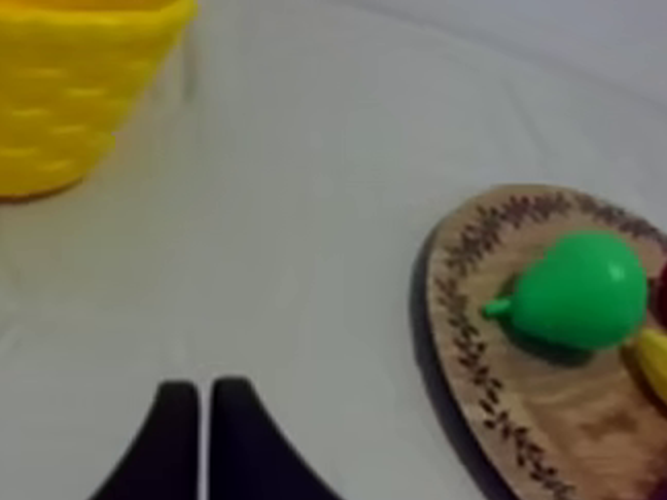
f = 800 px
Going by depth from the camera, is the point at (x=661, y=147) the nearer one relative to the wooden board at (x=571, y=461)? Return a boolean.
False
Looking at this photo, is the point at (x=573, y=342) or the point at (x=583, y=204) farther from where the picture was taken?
The point at (x=583, y=204)
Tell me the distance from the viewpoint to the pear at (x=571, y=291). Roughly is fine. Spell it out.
Forty-three centimetres
